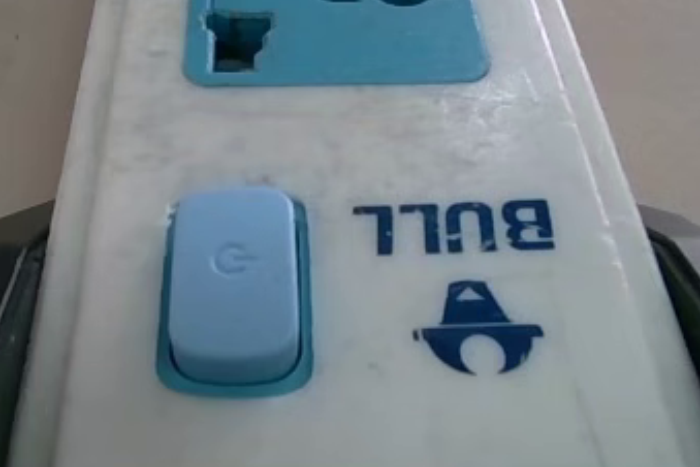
What's the camera's distance to the strip? 0.076m
Judging by the image, how wide do you think the blue switch is? 0.013m
How far into the scene is the blue switch, counting from the camera? 0.067m
The blue switch — real length? 0.018m
